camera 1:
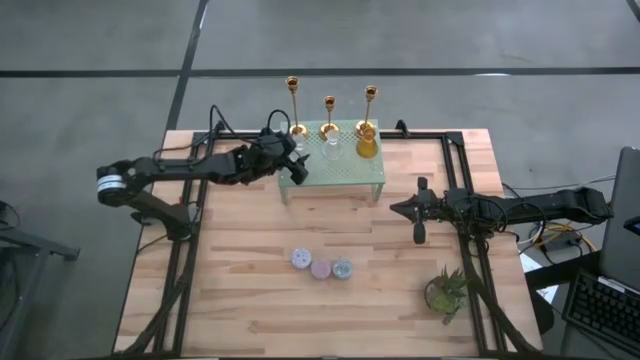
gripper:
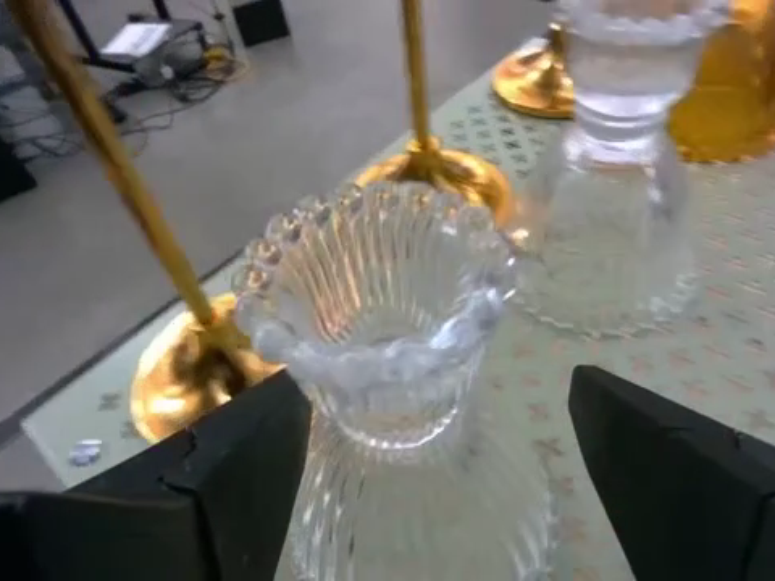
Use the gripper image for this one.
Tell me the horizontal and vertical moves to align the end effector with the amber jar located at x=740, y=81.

12.8cm right, then 6.6cm up

